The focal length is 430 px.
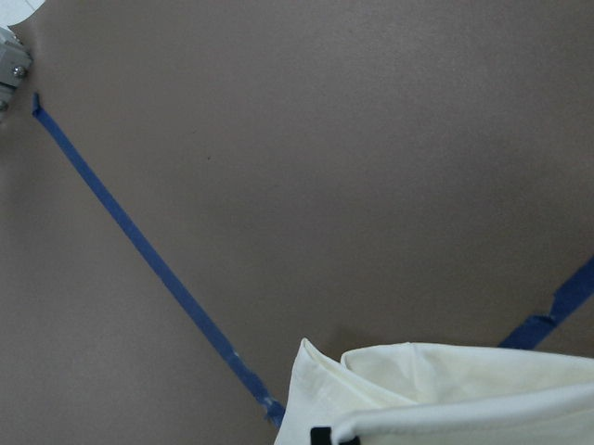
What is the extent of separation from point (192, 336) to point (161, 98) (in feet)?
0.51

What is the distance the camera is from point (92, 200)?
30.7 cm

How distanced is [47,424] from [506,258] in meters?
0.33

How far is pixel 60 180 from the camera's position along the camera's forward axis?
1.062 feet

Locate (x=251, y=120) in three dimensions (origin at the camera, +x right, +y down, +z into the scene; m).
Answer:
(-0.028, -0.059, 0.254)

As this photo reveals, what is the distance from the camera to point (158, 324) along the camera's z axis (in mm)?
272

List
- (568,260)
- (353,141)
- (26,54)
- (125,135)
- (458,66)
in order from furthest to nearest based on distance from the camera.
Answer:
(26,54)
(125,135)
(353,141)
(458,66)
(568,260)

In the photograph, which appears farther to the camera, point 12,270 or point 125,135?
point 12,270

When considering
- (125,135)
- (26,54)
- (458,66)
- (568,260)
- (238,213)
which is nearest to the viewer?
(568,260)

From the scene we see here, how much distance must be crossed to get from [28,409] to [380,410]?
284 millimetres

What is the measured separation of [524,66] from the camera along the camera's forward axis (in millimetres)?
192

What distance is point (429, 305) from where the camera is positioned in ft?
0.66

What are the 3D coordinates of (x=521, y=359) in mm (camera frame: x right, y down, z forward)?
(94, 58, 180)

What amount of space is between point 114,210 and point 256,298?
127 millimetres

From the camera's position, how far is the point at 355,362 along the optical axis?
0.21 m

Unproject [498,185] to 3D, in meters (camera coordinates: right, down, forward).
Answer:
(0.090, -0.016, 0.192)

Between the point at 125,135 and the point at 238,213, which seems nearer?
the point at 238,213

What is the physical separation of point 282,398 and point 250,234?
9.2cm

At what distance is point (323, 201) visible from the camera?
0.753 ft

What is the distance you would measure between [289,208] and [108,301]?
5.90 inches

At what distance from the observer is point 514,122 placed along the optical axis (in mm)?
192

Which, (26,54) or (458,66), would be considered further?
(26,54)

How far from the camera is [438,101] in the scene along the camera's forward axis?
0.21m
